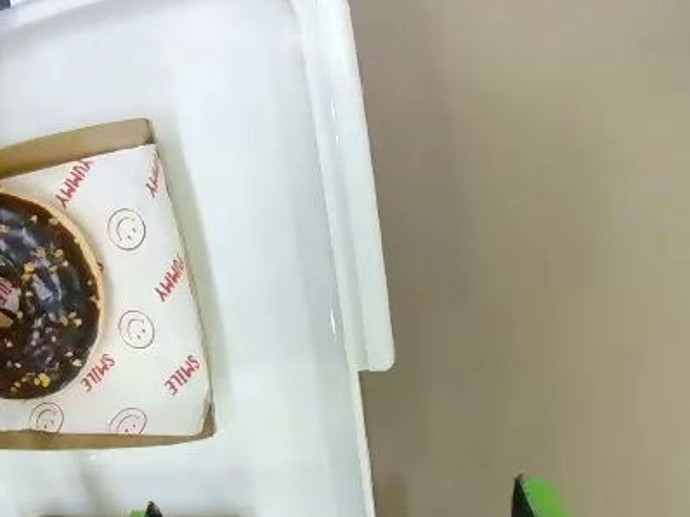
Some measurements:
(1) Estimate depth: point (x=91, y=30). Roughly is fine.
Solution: Close to 23cm.
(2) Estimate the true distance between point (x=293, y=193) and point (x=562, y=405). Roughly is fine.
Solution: approx 16cm
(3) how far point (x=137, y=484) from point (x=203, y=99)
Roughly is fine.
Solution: My estimate is 19cm.
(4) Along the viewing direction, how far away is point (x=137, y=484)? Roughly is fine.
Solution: The depth is 29cm.
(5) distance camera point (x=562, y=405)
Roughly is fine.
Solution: Roughly 28cm from the viewpoint.
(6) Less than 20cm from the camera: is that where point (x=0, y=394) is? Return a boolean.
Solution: false
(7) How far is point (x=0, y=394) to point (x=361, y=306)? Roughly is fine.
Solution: My estimate is 17cm.
